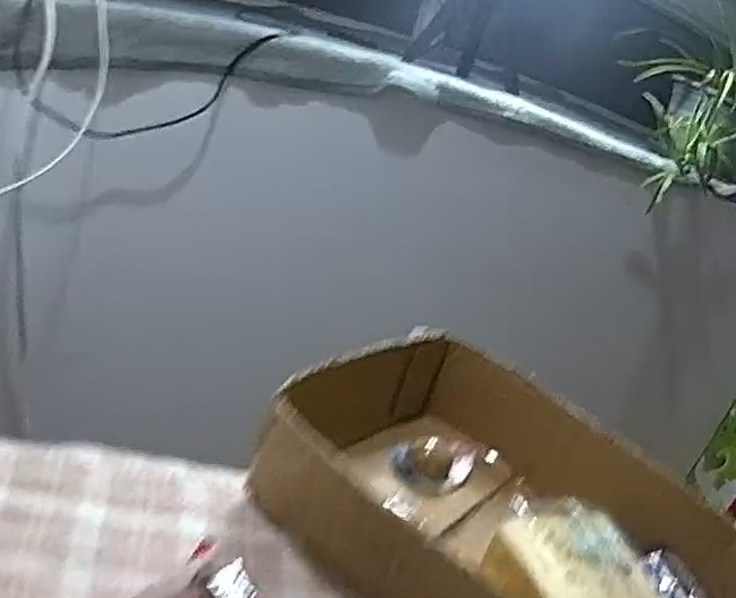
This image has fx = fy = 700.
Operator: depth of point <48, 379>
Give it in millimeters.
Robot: 710 millimeters
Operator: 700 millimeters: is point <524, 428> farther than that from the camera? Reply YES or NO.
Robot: NO
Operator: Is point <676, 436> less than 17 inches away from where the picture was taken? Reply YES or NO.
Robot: NO
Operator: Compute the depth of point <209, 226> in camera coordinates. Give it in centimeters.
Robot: 68.1 centimeters
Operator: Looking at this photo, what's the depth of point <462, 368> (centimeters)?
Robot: 42.8 centimeters
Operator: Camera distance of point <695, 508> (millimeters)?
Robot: 348 millimeters
